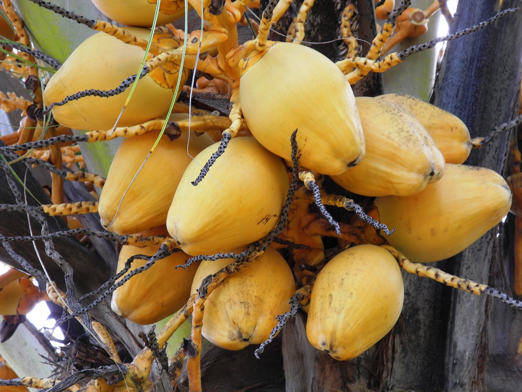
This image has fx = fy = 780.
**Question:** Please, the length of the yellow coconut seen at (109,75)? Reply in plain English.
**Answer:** It measures roughly 210 millimeters.

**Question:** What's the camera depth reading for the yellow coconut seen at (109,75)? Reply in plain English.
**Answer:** The depth is 1123 millimeters.

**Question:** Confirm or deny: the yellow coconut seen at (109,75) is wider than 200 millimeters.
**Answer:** No

